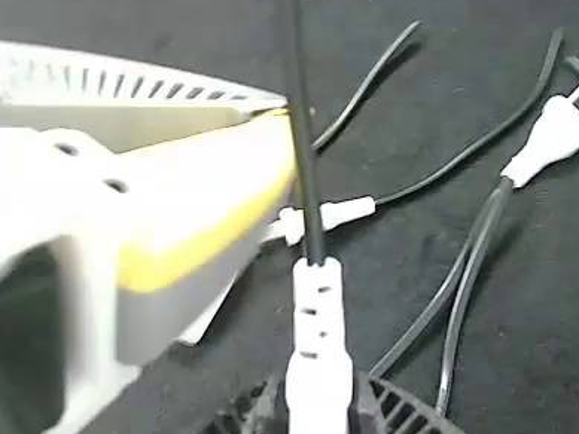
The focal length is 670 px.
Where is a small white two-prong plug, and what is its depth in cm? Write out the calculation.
Pixel: (566, 130)
Edge pixels: (538, 119), (572, 153)
Apparent span = √((572 - 538)² + (153 - 119)²) = 48 px
Actual span ≈ 2.0 cm
Distance = focal length · actual span / apparent span = 670 · 2.0 / 48 = 27.9 cm
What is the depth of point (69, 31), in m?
0.35
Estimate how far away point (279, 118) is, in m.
0.14
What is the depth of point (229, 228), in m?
0.11
